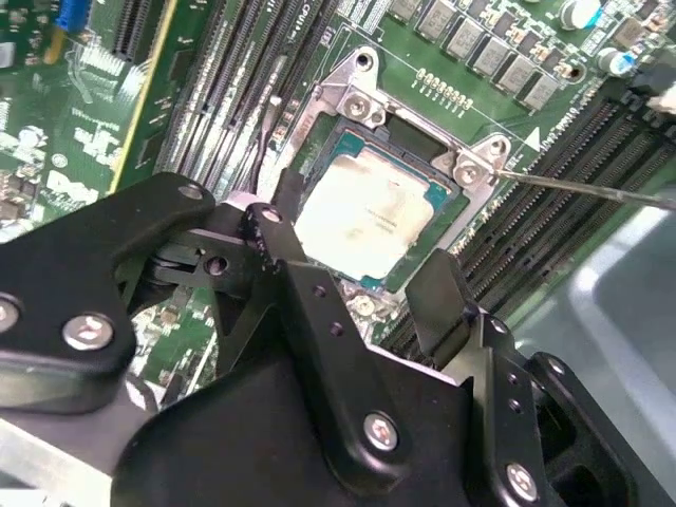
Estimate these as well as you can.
Camera distance of pixel (334, 187) in inches? Round it. Format: JSON Answer: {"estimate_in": 6}
Compute the depth of pixel (592, 313) in camera coordinates. I need it in inches. Round it. Format: JSON Answer: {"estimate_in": 6}
How far from the camera would you say pixel (542, 288) is in inches? Round it. Format: JSON Answer: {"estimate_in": 7}
How far back from the lens is pixel (616, 265) in inches? Round it. Format: JSON Answer: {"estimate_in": 7}
